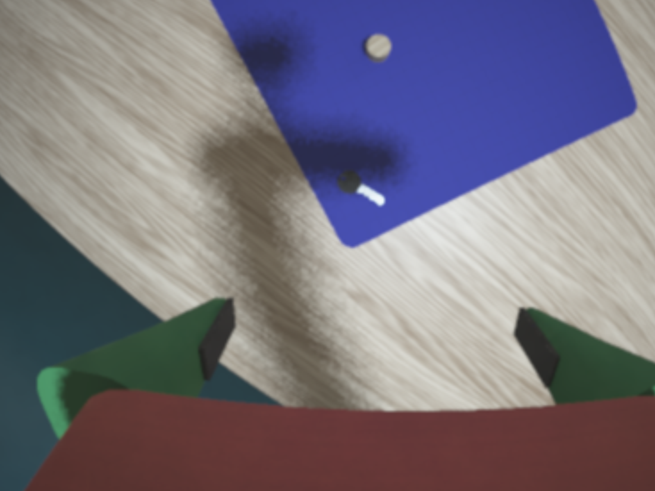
> Could you estimate how far the cylinder is from the fingertips of the gripper in cm? No need to be exact. Leave out the unit.
30
> What's the left-right separation from the fingertips to point (443, 290) in cm? No need to be exact. Leave out the unit. Count right as positive.
+9
> gripper axis vs the key: inside 3 cm?
yes
> How much approach distance remains between the fingertips and the key in cm? No need to be exact. Leave out the unit.
29
> left shift needed to align gripper with point (323, 20)?
yes
> Is point (339, 9) sitting left or right of the fingertips?
left
